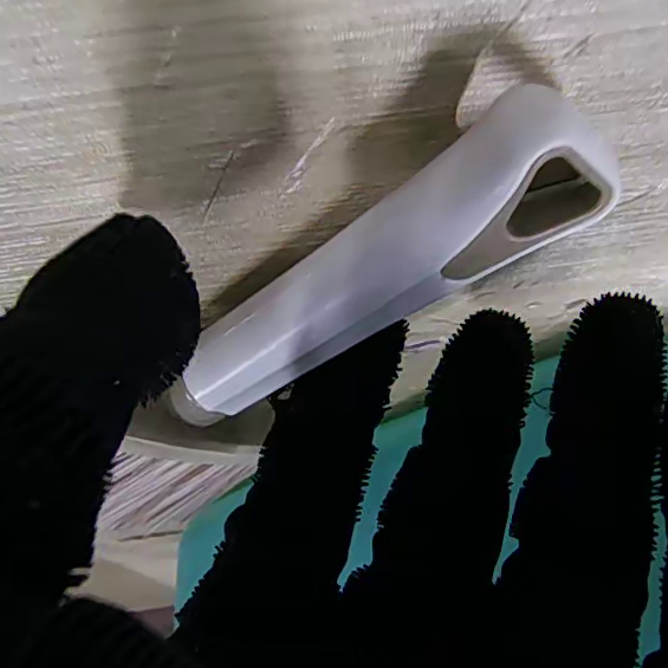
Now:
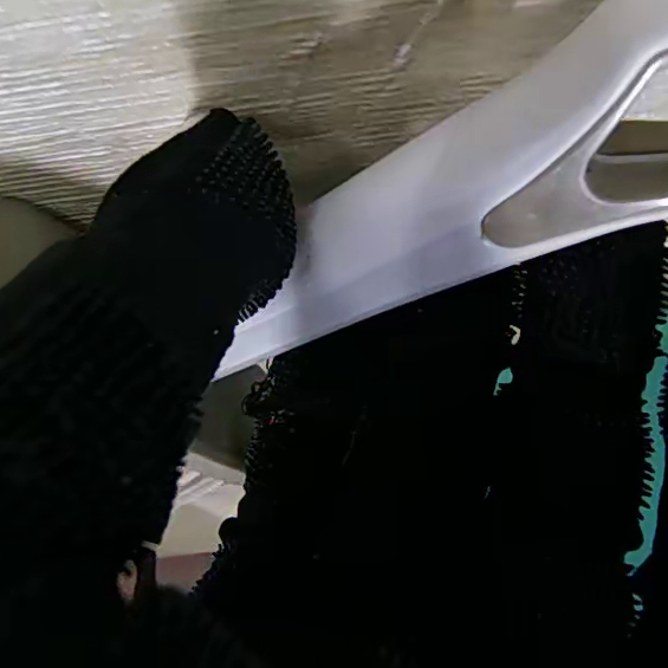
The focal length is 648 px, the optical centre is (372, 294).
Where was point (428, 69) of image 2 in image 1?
[320, 178]
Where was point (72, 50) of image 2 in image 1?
[20, 164]
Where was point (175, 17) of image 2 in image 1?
[110, 140]
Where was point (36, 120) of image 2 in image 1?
out of view
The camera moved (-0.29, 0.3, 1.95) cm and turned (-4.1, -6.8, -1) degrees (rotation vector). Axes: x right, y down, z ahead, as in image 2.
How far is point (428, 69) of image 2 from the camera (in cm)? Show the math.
In image 1: (320, 178)
Lens distortion: small
Corrected for the turn = (320, 178) rotated by (4.1, 6.8, 1) degrees = (399, 129)
Disparity in y = 129 − 69 = 60 px
Pixels from centre = 129 − 294 = -165 px
Depth = (focal length × move down − pixels from centre × move ahead) ÷ disparity = (648 × 0.3 − (-165) × 1.95) ÷ 60 = (194.4 − (-321.75)) ÷ 60 = 516.15 ÷ 60 = 8.6 cm
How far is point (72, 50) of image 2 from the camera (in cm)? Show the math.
In image 1: (20, 164)
Lens distortion: small
Corrected for the turn = (20, 164) rotated by (4.1, 6.8, 1) degrees = (112, 118)
Disparity in y = 118 − 50 = 68 px
Pixels from centre = 118 − 294 = -176 px
Depth = (focal length × move down − pixels from centre × move ahead) ÷ disparity = (648 × 0.3 − (-176) × 1.95) ÷ 68 = (194.4 − (-343.2)) ÷ 68 = 537.6 ÷ 68 = 7.9 cm
